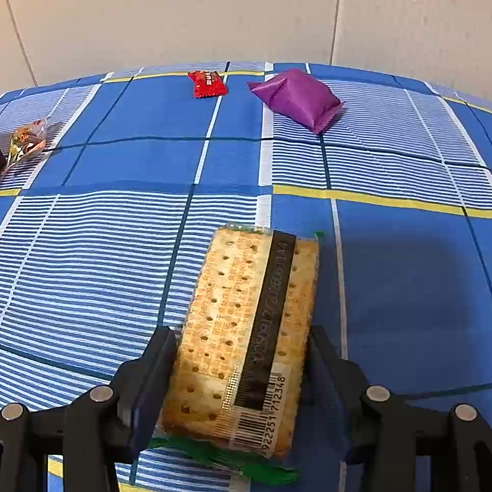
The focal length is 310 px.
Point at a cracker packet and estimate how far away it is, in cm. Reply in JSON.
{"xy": [245, 318], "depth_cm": 11.2}
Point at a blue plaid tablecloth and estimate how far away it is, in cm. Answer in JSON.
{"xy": [424, 302], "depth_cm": 13.1}
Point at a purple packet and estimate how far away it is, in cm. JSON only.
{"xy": [296, 99], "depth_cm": 19.5}
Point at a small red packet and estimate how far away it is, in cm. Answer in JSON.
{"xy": [208, 83], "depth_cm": 23.6}
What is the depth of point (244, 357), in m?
0.104
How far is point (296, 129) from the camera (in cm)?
20.7
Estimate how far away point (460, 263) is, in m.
0.142
